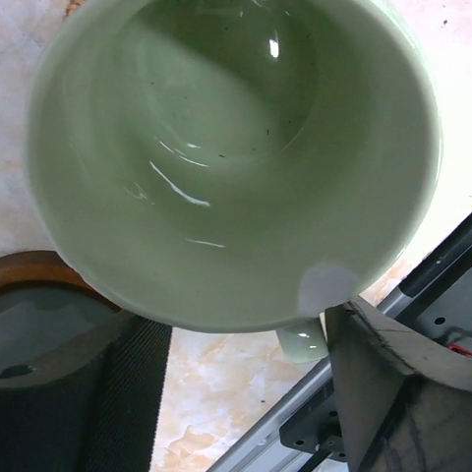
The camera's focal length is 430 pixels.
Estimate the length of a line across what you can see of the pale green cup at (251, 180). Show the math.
Actual size ≈ 8.5 cm
Edges: (29, 180), (435, 180)
Size in the image = 435 − 29 = 406 px
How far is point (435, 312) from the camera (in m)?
0.244
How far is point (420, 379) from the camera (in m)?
0.068
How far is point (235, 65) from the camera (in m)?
0.153
